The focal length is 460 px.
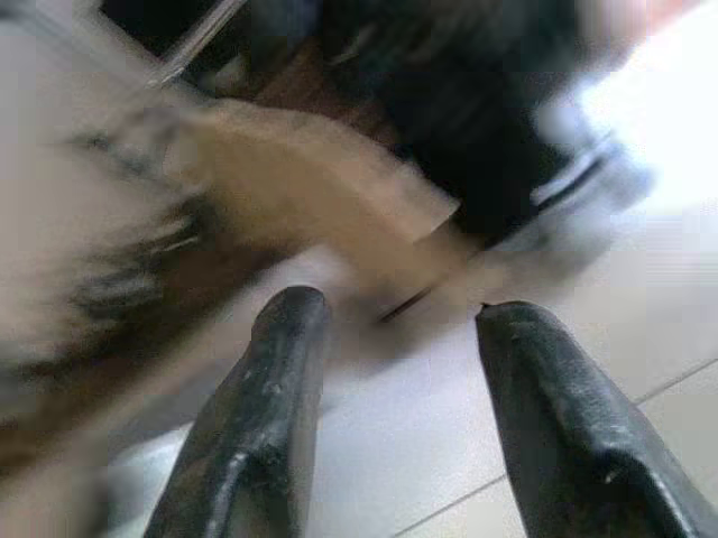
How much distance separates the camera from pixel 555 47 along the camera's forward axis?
2.848 feet

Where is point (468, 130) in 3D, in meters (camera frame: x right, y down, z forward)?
(0.199, -0.259, 0.846)

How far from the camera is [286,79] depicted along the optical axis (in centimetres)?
85.3

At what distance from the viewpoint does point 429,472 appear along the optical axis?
877mm

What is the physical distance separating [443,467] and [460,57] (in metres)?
0.793

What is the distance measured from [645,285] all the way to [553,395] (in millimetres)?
942

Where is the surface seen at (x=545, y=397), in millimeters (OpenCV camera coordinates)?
(27, 19, 66)

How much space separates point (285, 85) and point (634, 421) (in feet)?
2.963

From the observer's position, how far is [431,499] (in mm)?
848

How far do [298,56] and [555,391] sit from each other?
2.864 ft

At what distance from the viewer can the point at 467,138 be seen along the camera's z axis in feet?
2.789

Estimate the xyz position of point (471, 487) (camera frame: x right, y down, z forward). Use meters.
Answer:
(0.199, 0.405, 0.819)

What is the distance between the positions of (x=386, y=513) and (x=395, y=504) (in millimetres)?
25

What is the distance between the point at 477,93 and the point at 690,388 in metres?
0.622

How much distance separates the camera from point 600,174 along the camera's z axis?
996 millimetres

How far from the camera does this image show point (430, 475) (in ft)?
2.865

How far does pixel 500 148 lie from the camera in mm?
852

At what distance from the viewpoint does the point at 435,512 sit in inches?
32.67
